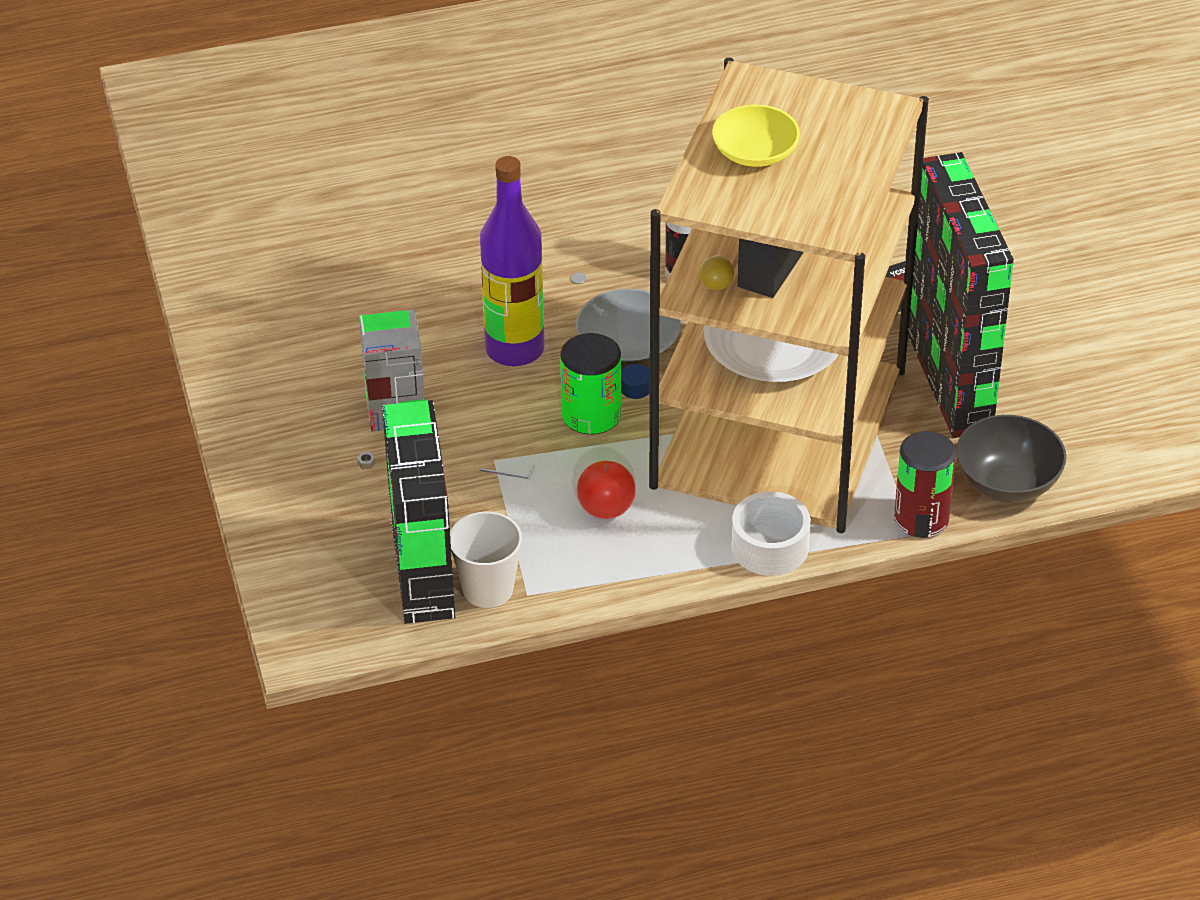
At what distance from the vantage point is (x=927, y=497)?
11.851ft

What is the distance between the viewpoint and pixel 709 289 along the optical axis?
353.9 centimetres

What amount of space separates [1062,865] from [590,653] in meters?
0.802

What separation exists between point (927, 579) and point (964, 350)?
1240 mm

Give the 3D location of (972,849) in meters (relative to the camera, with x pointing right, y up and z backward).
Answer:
(0.545, -0.585, -4.498)

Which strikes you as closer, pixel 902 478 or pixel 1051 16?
pixel 902 478

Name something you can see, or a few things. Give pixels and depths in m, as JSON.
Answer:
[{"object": "bottle", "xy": [512, 274], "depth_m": 3.769}, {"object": "bowl", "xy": [626, 322], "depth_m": 3.930}]

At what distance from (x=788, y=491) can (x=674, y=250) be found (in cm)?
41.0

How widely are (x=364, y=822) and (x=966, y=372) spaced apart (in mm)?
1319

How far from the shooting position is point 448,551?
350.1 centimetres

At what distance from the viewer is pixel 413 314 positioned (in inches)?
147.80

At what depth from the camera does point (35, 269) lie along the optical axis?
540.3cm

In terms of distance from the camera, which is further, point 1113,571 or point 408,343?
point 1113,571

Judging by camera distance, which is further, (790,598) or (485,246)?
(790,598)

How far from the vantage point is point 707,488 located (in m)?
3.711

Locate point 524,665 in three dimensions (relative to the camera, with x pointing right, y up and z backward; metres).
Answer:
(-0.117, -0.333, -4.753)

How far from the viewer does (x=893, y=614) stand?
4.821m

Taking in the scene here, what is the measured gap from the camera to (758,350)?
12.032 ft
